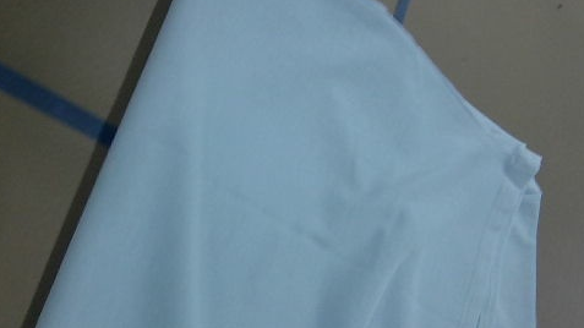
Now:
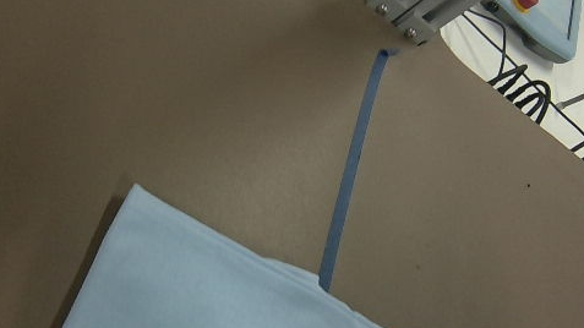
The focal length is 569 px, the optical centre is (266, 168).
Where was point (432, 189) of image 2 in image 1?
out of view
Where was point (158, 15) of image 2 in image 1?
out of view
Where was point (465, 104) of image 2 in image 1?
out of view
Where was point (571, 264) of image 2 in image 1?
[580, 86]
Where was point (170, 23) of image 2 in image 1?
out of view
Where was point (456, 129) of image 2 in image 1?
out of view
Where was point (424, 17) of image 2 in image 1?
out of view
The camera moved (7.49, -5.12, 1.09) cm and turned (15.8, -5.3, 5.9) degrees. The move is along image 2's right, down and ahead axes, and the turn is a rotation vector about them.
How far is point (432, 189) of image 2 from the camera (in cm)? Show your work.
Match in image 1: out of view, so can't triangulate
Depth by eye ≈ 43.9 cm
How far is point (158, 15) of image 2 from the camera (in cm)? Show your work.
Match in image 1: out of view, so can't triangulate
Depth by eye ≈ 35.6 cm
